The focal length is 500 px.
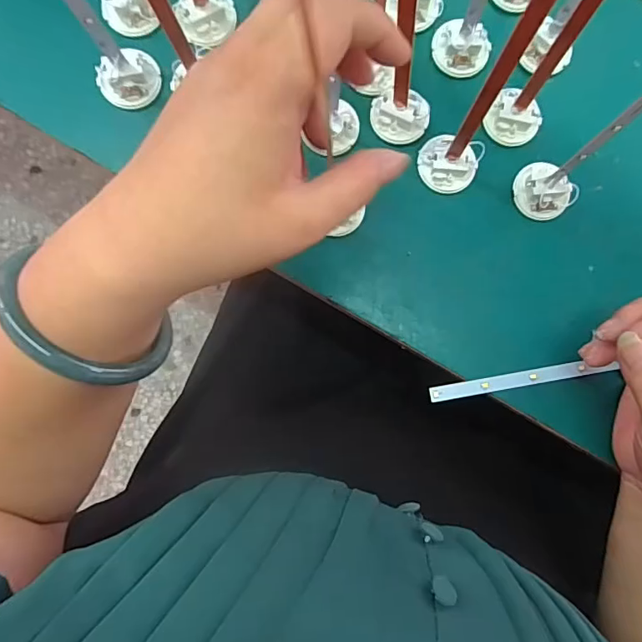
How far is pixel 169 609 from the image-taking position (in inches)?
6.35

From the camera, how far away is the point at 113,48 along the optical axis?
31.8 centimetres

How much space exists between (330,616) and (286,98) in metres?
0.182

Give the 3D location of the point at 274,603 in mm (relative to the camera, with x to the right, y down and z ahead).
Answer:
(-15, 99, 170)

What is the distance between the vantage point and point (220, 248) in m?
0.185

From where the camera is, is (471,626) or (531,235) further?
(531,235)

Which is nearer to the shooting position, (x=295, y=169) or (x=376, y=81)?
(x=295, y=169)

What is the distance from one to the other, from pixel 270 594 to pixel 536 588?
0.434ft

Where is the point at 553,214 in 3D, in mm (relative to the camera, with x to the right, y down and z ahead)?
(160, -71, 330)

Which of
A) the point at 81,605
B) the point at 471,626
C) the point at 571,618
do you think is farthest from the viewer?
the point at 571,618

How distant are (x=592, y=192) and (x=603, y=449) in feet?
0.575

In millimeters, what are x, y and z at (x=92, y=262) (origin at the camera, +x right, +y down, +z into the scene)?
(-80, -20, 188)

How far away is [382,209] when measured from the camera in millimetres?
337

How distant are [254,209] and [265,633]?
0.473ft

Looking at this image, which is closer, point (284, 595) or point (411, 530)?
point (284, 595)

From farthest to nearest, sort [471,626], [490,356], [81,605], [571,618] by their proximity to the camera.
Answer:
[490,356] → [571,618] → [471,626] → [81,605]

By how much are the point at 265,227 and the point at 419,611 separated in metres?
0.158

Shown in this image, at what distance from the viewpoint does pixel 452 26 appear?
0.331m

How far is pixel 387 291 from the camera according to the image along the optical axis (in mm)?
333

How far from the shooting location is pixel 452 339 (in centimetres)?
32.8

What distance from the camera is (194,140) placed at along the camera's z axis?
179mm

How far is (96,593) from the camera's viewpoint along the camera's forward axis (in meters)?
0.158

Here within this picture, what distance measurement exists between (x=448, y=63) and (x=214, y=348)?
32.2cm
